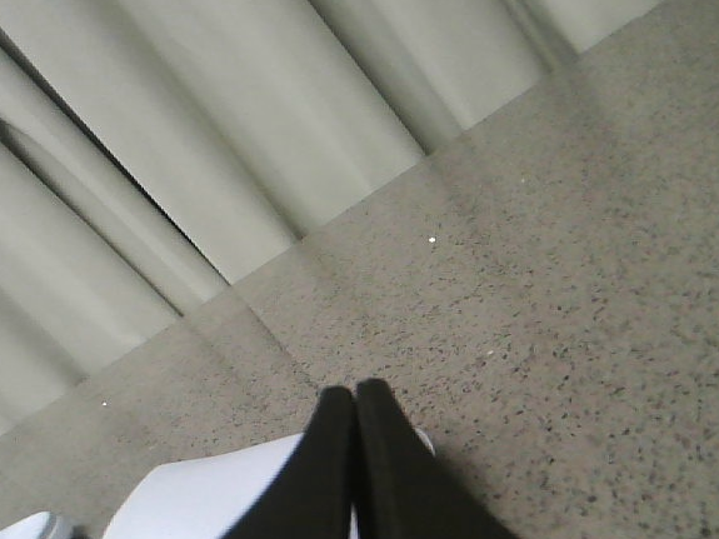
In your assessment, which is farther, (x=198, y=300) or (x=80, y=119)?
(x=198, y=300)

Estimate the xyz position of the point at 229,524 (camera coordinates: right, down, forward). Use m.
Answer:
(-0.045, 0.088, 0.213)

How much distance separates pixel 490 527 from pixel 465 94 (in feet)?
1.854

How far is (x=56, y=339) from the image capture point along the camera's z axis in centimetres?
76.5

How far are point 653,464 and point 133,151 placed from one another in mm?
586

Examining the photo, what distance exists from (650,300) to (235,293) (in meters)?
0.480

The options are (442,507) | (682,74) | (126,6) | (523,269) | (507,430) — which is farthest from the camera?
(126,6)

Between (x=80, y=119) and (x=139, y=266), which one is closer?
(x=80, y=119)

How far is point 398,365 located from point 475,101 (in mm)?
354

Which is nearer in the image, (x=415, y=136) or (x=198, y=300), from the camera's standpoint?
(x=415, y=136)

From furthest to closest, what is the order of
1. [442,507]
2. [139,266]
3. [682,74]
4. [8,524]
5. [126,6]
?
[139,266], [126,6], [8,524], [682,74], [442,507]

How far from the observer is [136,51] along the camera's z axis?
0.603 m

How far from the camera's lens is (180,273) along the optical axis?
0.701 meters

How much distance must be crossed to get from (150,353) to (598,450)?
557 millimetres

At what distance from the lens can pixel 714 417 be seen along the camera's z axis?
0.187m

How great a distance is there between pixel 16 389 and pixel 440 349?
2.261ft

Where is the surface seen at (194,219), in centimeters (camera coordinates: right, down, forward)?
(-18.0, -5.5, 66.8)

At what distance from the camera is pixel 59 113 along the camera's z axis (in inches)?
25.31

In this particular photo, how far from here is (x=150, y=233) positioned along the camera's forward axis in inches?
26.76

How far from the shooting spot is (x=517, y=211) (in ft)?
1.269

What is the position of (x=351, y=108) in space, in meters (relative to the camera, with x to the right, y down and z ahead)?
(-0.007, -0.160, 0.606)

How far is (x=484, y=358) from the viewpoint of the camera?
0.284 metres

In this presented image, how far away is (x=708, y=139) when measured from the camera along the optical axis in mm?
315
